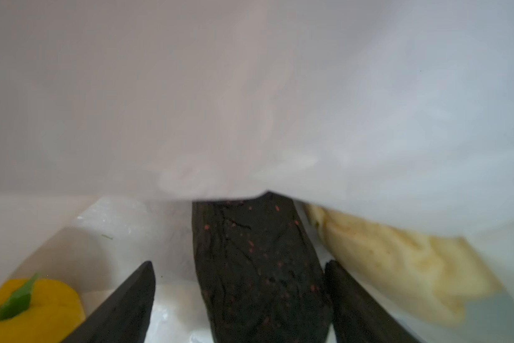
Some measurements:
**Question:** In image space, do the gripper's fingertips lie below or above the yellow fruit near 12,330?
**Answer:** The gripper's fingertips appear above the yellow fruit near 12,330 in the photo.

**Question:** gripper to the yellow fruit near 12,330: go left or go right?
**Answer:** From what I can see, left.

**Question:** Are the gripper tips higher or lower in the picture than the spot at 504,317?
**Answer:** In the picture, the gripper tips appear higher than the spot at 504,317.

